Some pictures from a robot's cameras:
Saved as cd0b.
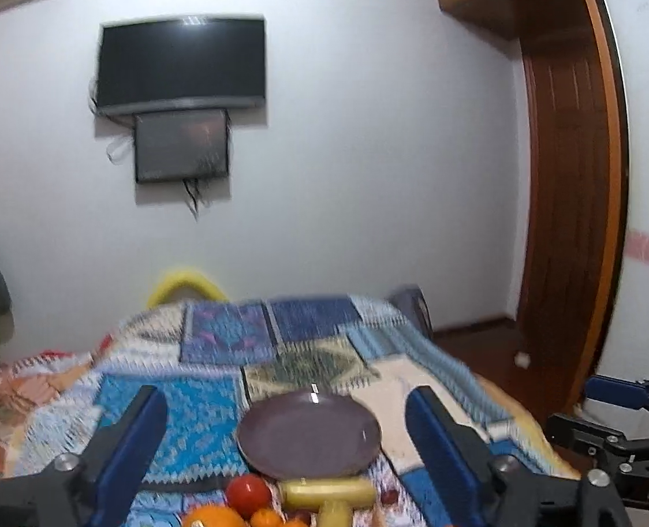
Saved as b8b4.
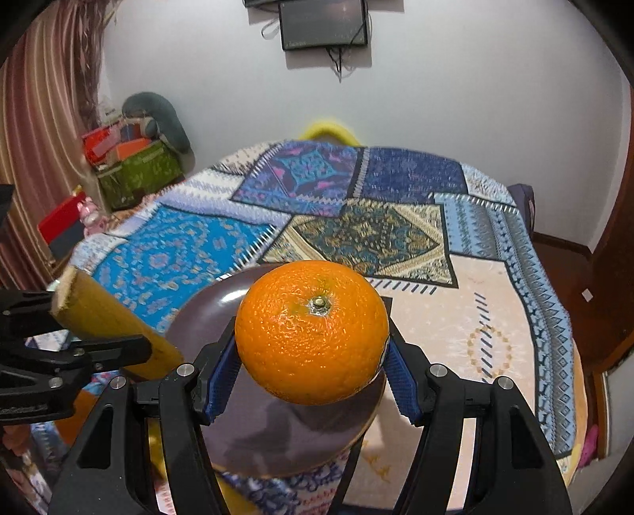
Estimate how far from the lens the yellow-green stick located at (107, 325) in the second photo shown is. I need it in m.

0.10 meters.

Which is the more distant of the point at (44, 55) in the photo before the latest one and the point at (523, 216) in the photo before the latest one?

The point at (523, 216) in the photo before the latest one.

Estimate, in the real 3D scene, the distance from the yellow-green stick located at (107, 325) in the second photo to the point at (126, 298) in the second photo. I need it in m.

0.19 meters.

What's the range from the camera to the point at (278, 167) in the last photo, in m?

0.46 meters.

